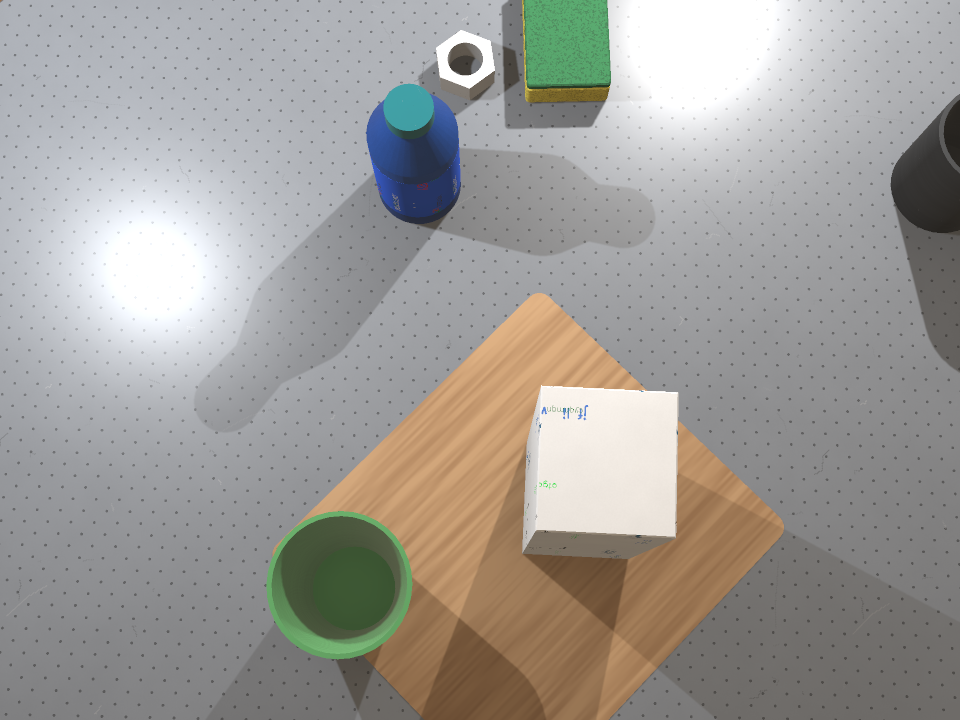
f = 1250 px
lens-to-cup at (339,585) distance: 81.3 cm.
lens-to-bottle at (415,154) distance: 76.4 cm.
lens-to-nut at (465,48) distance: 88.3 cm.
